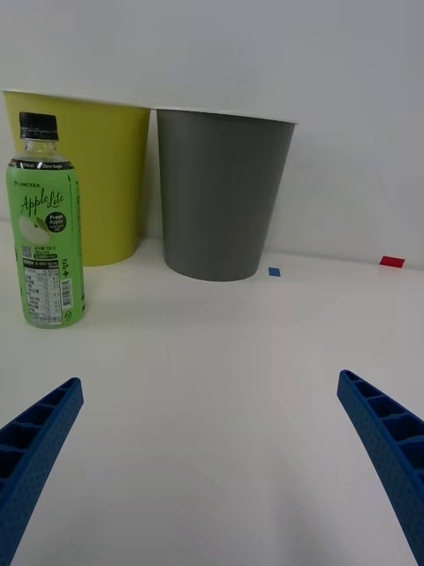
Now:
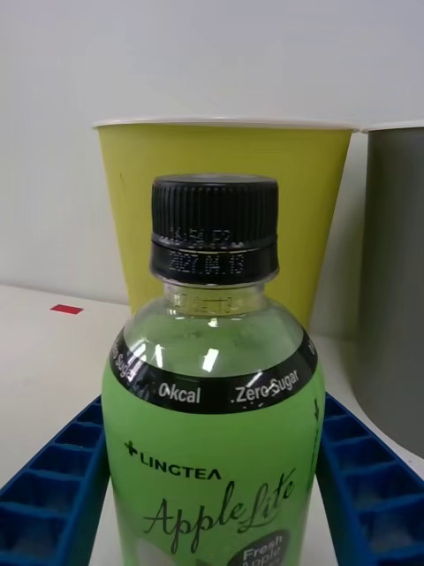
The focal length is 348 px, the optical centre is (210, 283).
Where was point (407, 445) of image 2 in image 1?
[181, 273]
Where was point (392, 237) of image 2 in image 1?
[163, 162]
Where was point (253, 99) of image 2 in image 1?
[105, 83]
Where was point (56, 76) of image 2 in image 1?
out of view
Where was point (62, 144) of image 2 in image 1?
out of view
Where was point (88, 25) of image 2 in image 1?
out of view
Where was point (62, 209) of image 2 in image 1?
out of view
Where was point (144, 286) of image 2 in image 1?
hidden
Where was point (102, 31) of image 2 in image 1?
out of view
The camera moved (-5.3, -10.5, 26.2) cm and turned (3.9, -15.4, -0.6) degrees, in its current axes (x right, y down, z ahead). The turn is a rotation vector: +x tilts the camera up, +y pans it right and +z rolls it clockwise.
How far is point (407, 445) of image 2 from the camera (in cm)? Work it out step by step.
Same point in image 1: (181, 273)
Lens distortion: small
Corrected for the turn = (181, 273) rotated by (-3.9, 15.4, 0.6) degrees = (275, 297)
Parallax in y = 297 - 445 = -148 px
Pixels from centre = 297 - 283 = 14 px
Depth = (focal length · move down - pixels from centre · move ahead) / parallax = (348 · (-10.5) - 14 · 26.2) / (-148) = (-3654 - 366.8) / (-148) = -4020.8 / (-148) = 27.2 cm
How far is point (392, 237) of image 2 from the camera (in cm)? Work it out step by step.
Same point in image 1: (163, 162)
Lens distortion: small
Corrected for the turn = (163, 162) rotated by (-3.9, 15.4, 0.6) degrees = (258, 188)
Parallax in x = 258 - 392 = -134 px
Pixels from centre = 258 - 210 = 48 px
Depth = (focal length · move right - pixels from centre · move ahead) / parallax = (348 · (-5.3) - 48 · 26.2) / (-134) = (-1844.4 - 1257.6) / (-134) = -3102 / (-134) = 23.1 cm
